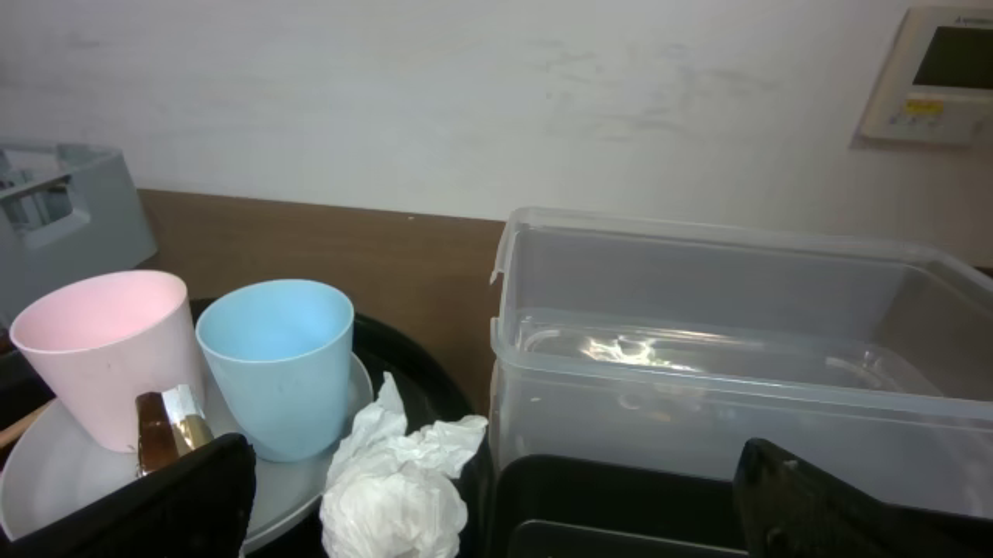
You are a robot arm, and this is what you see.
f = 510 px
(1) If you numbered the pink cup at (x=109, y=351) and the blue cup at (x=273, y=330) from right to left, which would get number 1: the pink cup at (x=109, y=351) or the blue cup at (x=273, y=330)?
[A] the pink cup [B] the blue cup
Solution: B
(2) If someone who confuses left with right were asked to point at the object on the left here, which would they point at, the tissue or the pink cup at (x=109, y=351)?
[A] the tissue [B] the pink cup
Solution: A
